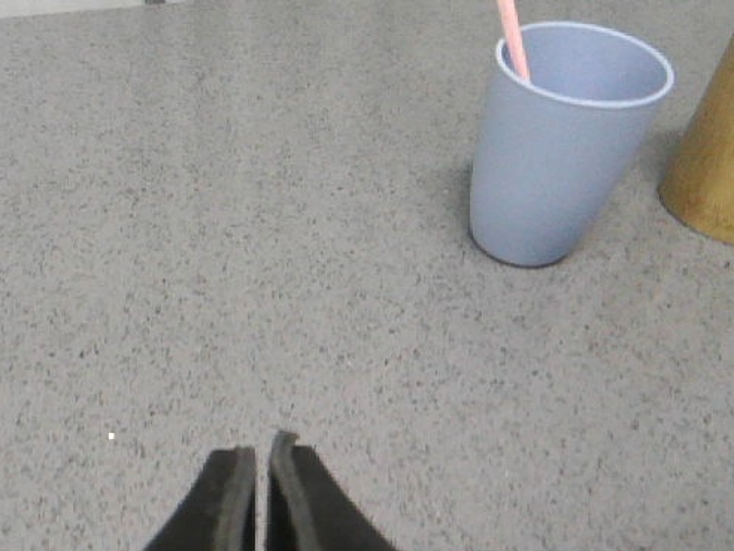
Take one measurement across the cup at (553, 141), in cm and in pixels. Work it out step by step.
Real size ≈ 7.0 cm
Opposite edges: (485, 103), (618, 177)
Size in pixels = √((618 − 485)² + (177 − 103)²) = 152 px
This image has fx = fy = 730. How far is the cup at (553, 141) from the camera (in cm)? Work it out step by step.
Depth = focal length × real size / size in pixels = 730 × 7.0 / 152 = 33.6 cm
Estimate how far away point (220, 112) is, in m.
0.50
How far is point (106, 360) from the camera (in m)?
0.34
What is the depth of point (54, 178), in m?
0.44
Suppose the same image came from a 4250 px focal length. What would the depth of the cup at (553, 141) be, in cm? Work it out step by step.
Depth = focal length × real size / size in pixels = 4250 × 7.0 / 152 = 195.7 cm
